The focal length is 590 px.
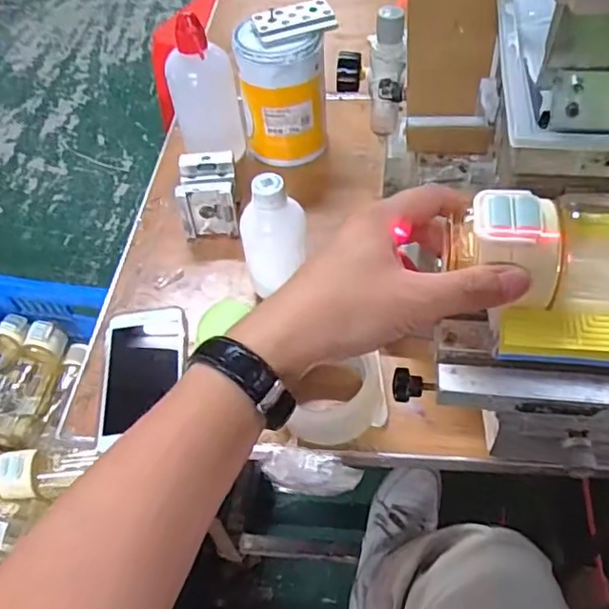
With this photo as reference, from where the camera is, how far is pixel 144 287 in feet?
2.153

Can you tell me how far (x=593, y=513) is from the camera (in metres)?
0.948

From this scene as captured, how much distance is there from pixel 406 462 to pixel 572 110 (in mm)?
307

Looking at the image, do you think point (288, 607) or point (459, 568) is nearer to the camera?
point (459, 568)

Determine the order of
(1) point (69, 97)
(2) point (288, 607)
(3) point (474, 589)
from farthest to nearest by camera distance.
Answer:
(1) point (69, 97), (2) point (288, 607), (3) point (474, 589)

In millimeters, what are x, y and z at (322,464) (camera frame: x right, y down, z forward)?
(14, 128, 467)

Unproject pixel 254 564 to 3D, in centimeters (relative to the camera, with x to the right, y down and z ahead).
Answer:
(-9.2, 48.1, 108.4)

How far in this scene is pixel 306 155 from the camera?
779mm

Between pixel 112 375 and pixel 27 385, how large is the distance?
1.793 feet

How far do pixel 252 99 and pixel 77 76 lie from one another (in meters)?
1.875

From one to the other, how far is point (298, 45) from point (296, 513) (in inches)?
33.46

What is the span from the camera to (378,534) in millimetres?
912

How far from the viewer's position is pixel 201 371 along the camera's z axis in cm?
29.8

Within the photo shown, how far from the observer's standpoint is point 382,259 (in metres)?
0.325

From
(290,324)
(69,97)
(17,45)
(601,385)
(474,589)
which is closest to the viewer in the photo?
(290,324)

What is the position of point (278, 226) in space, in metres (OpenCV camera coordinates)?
(-0.024, -0.072, 0.544)

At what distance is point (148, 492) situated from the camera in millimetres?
271

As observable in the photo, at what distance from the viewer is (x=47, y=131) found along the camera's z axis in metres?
2.038

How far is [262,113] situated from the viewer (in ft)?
2.324

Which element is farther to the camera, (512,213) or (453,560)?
(453,560)

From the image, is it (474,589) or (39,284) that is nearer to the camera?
(474,589)

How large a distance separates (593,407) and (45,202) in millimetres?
1779

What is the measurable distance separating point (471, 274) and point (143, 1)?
2.723 m
